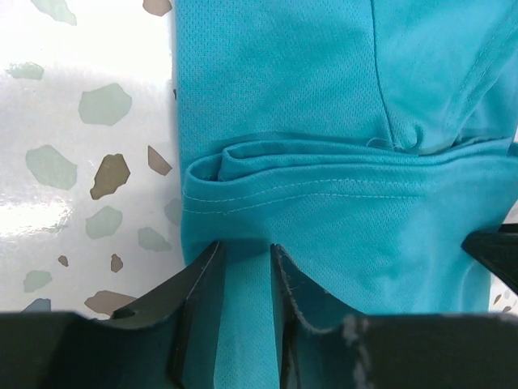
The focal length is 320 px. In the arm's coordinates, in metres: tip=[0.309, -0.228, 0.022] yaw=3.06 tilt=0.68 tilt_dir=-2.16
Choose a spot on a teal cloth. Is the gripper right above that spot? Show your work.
Teal cloth: at (348, 126)
Going straight down, the gripper lands at: (243, 245)
Gap right in the picture ≈ 0.052 m
Gap up in the picture ≈ 0.056 m
Picture right, in the arm's axes = (cos(yaw), sin(yaw)) = (cos(3.06), sin(3.06)) = (-0.997, 0.082)
Picture up, in the arm's axes = (-sin(yaw), cos(yaw)) = (-0.082, -0.997)
Move = gap right × picture right + gap up × picture up = 0.052 × (-0.997, 0.082) + 0.056 × (-0.082, -0.997) = (-0.056, -0.052) m
Goal = tip + move = (0.309, -0.228) + (-0.056, -0.052) = (0.253, -0.280) m
Distance to move = √((-0.056)² + (-0.052)²) = 0.076 m
Lined up (within 0.02 m)? 0.076 ≥ 0.02, so no
